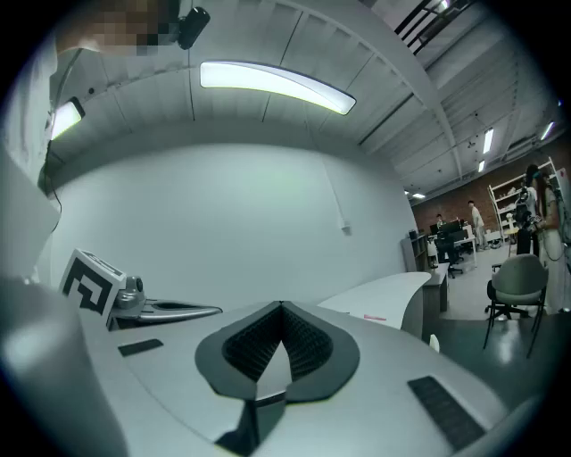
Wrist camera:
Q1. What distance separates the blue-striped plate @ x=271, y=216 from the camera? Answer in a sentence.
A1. I don't see a blue-striped plate.

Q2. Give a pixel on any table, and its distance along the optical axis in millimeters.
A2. x=384, y=290, 799 mm

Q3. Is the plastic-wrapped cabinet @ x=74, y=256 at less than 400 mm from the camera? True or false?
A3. I can't see the plastic-wrapped cabinet here.

